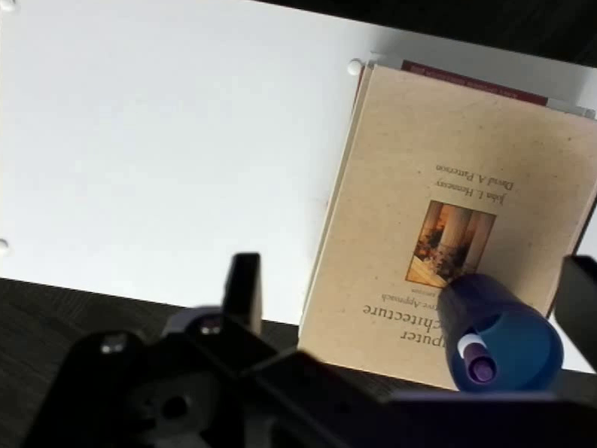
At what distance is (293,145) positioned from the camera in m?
0.501

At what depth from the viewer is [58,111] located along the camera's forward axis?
494 millimetres

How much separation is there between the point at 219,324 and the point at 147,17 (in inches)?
16.46

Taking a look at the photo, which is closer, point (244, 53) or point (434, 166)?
point (434, 166)

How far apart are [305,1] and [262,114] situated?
2.065 ft

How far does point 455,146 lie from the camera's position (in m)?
0.403

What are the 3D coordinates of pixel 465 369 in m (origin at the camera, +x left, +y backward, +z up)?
(-0.108, -0.357, -0.094)

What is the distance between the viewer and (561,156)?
40.4 centimetres

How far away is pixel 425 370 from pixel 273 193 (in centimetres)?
20.6

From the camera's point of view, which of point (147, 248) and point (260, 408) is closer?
point (260, 408)

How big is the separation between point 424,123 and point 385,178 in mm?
49

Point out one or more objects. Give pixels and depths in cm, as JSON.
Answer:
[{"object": "white table", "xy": [154, 132], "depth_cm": 49.9}, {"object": "marker", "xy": [476, 361], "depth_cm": 32.6}]

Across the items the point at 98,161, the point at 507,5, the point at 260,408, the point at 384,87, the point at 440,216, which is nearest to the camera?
the point at 260,408

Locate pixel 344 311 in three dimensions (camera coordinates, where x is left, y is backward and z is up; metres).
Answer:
(-0.037, -0.446, -0.070)

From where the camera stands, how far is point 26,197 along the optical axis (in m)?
0.519

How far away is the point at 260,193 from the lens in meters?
0.515

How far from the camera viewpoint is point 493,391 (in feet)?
1.276

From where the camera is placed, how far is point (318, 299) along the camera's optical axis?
1.454 ft
